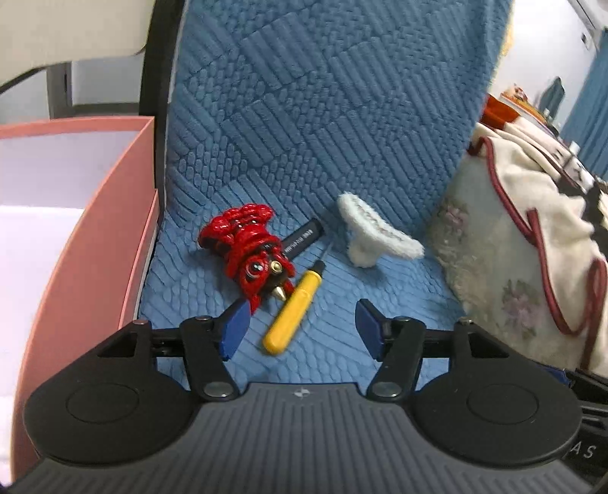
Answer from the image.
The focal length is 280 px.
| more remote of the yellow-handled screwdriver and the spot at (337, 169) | the spot at (337, 169) |
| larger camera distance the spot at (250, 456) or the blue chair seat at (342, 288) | the blue chair seat at (342, 288) |
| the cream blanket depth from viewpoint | 230 mm |
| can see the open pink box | true |
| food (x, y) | not in this picture |
